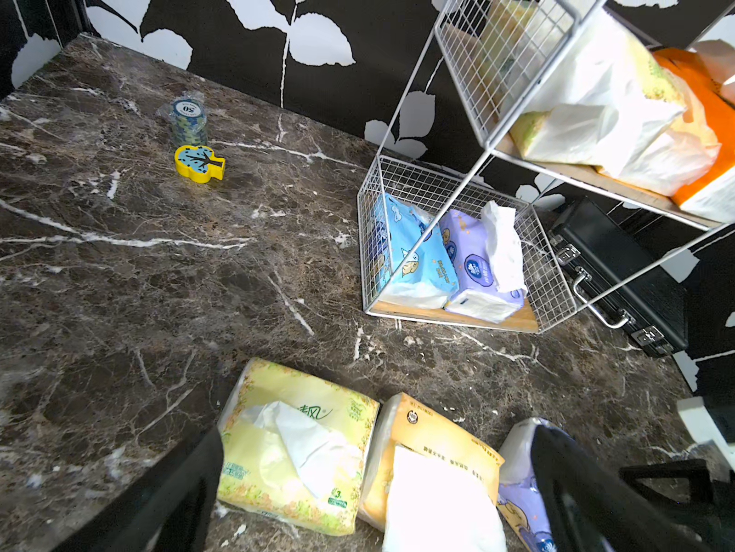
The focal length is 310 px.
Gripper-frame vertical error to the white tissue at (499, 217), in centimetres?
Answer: 4.8 centimetres down
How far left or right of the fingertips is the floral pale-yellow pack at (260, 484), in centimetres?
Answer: 8.6 centimetres to the left
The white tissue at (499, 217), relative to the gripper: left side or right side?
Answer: Right
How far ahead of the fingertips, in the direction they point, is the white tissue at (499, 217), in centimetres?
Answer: 35.1 centimetres
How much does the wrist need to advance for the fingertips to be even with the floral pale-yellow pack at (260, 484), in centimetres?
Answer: 6.8 centimetres
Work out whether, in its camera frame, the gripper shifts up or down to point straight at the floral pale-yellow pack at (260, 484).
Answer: Down
